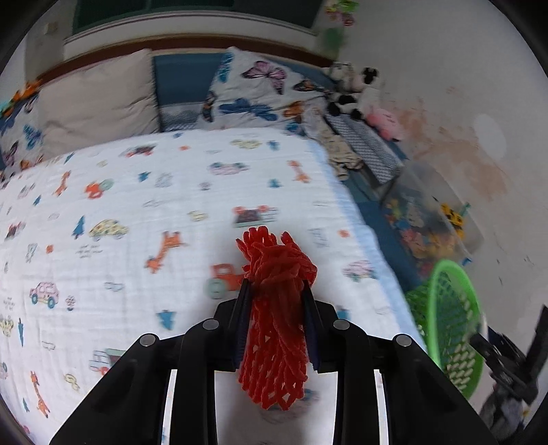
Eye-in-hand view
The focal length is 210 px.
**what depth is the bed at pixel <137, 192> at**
21.8 cm

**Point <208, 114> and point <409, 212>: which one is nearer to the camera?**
Point <409, 212>

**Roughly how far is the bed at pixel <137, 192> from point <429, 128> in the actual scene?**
113.7 cm

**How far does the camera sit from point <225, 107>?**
78.4 cm

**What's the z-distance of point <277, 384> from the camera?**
9.7 cm

